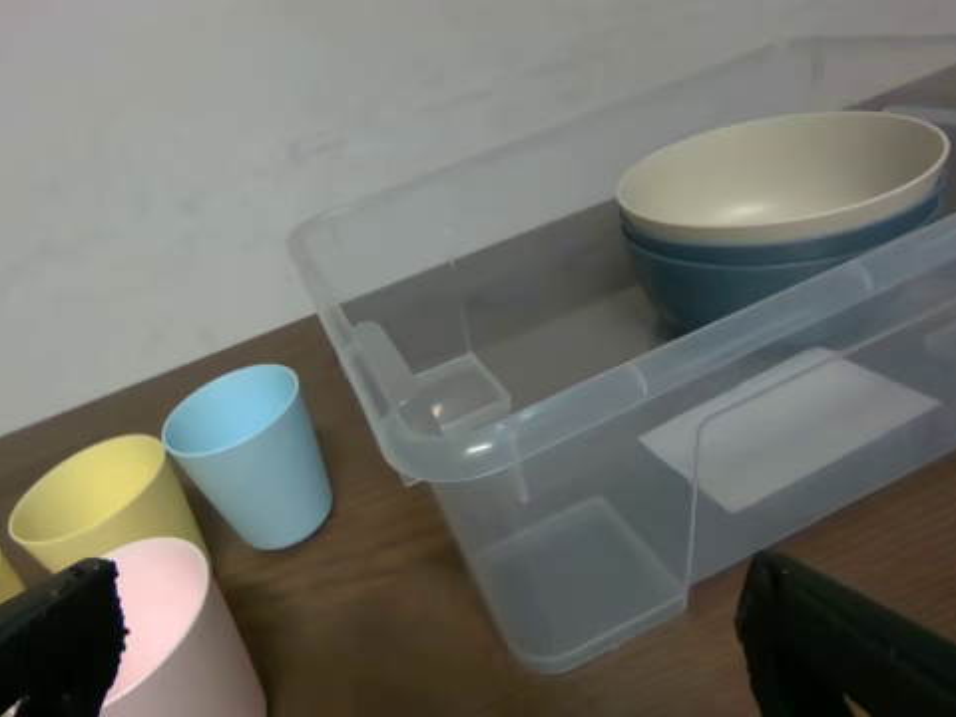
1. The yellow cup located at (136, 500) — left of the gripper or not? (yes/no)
Yes
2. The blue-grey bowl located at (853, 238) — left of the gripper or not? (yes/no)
No
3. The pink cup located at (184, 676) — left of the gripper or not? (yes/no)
Yes
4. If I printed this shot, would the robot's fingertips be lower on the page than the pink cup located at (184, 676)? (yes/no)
No
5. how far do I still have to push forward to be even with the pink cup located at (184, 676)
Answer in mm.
77 mm
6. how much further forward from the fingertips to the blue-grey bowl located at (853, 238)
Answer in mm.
230 mm
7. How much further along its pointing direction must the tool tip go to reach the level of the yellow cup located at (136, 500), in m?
0.168 m
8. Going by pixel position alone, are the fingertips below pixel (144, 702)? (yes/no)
No
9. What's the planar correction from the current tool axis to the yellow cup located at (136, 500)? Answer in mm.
130 mm to the left and 118 mm down
